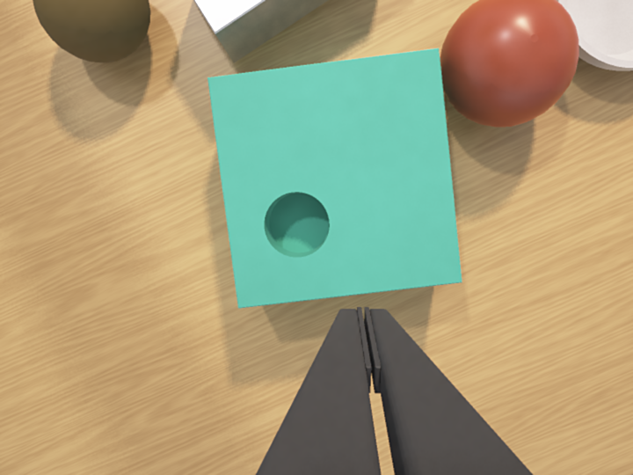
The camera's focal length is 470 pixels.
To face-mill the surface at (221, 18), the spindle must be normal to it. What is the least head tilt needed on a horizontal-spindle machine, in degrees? 90 degrees
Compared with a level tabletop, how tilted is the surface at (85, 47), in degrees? 64 degrees
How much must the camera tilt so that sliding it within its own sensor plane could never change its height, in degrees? 4 degrees
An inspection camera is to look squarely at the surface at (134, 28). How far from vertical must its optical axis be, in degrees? 79 degrees
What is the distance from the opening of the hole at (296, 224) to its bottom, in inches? 1 inch
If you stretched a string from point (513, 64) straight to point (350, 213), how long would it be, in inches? 4 inches
